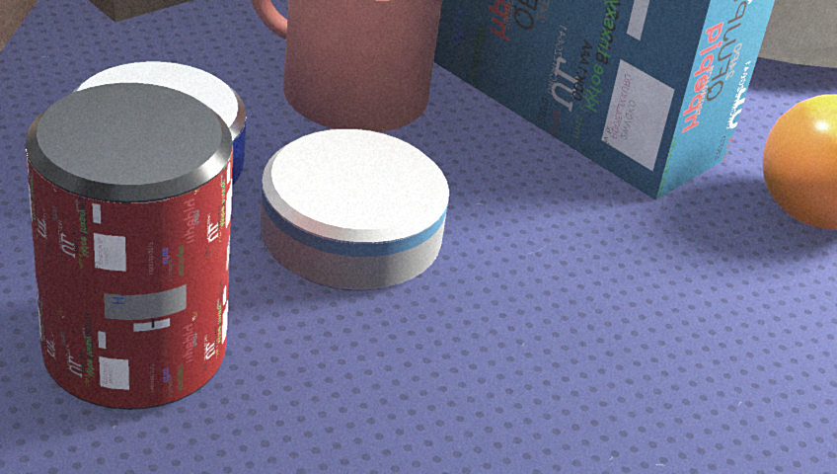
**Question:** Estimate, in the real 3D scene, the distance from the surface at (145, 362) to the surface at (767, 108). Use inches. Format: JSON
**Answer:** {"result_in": 16.3}

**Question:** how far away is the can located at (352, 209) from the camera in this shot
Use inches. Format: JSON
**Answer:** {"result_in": 23.5}

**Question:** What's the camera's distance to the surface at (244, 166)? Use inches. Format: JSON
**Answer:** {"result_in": 26.5}

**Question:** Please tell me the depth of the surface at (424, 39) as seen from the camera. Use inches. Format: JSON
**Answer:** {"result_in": 27.2}

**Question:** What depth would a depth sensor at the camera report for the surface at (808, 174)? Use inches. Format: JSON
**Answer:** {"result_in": 25.6}

